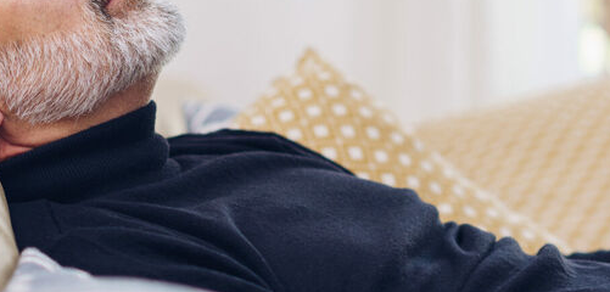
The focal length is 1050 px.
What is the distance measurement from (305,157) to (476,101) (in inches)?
71.9

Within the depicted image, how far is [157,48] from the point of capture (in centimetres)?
120

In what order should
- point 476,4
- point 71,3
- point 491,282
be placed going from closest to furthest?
1. point 491,282
2. point 71,3
3. point 476,4

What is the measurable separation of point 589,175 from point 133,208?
3.07 ft

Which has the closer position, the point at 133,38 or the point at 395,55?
the point at 133,38

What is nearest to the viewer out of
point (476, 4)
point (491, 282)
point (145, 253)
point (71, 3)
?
point (145, 253)

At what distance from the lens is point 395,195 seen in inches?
43.1

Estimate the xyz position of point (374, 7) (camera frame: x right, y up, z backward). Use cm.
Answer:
(20, 39, -298)

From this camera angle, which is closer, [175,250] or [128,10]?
[175,250]

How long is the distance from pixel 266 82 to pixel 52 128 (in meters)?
1.86

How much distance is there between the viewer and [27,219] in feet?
2.88

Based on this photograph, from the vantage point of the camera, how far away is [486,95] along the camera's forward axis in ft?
9.54

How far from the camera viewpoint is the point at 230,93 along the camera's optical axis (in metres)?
2.99

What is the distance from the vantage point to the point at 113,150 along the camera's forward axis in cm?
104

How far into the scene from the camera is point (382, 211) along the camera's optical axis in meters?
1.05

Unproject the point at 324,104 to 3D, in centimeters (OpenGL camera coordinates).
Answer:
(3, 6, -138)

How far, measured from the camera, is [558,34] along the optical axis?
116 inches

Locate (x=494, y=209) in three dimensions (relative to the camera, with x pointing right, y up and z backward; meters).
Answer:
(0.24, -0.08, -1.37)

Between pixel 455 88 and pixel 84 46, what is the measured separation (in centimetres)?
189

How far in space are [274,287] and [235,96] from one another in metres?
2.12

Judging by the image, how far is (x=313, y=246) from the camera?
928 mm

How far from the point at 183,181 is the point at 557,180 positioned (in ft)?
2.62

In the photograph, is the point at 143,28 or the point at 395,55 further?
the point at 395,55
